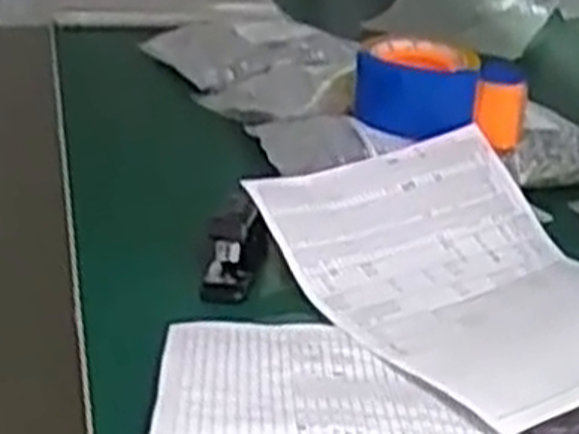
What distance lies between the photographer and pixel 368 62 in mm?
927

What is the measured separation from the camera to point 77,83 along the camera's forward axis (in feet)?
3.87

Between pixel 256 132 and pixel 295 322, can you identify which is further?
pixel 256 132

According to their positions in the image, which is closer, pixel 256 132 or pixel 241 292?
pixel 241 292

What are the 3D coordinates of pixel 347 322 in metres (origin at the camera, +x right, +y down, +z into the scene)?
(0.038, 0.069, 0.709)

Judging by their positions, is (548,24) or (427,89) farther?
(548,24)

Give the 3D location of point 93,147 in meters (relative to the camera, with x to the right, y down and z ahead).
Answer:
(-0.198, -0.071, 1.158)

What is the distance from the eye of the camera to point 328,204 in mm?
803

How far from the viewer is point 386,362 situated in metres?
0.66

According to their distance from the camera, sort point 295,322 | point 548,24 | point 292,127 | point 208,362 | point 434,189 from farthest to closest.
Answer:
point 548,24 → point 292,127 → point 434,189 → point 295,322 → point 208,362

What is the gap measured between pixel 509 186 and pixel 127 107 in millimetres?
469

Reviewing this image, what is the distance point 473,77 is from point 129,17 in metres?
0.54

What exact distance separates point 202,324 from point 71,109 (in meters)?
0.51

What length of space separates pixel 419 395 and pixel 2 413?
169.8cm

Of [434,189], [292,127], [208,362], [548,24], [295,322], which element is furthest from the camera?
[548,24]

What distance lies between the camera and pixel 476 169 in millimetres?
847

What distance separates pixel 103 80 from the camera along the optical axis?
3.888ft

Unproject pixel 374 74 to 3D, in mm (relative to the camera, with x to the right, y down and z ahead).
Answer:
(72, -120, 917)

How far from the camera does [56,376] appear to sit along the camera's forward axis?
2.18 metres

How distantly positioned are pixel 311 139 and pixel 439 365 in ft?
1.10

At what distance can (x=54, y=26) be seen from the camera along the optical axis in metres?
1.28

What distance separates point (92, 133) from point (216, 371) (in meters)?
0.59

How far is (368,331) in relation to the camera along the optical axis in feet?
2.30
